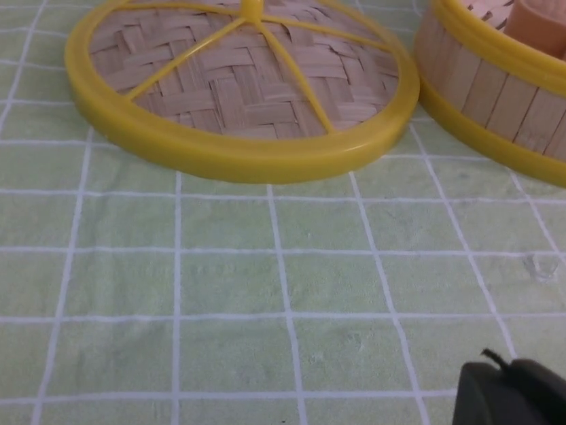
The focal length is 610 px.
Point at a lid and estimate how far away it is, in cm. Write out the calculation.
Pixel: (240, 89)
Edge pixels: (73, 92), (418, 92)
Span in the image = 418 - 73 = 345 px
True span: about 19.1 cm
Depth = focal length * true span / span in the image = 610 * 19.1 / 345 = 33.8 cm
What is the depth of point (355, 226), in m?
0.293
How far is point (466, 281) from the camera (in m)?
0.275
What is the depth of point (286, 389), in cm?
22.9
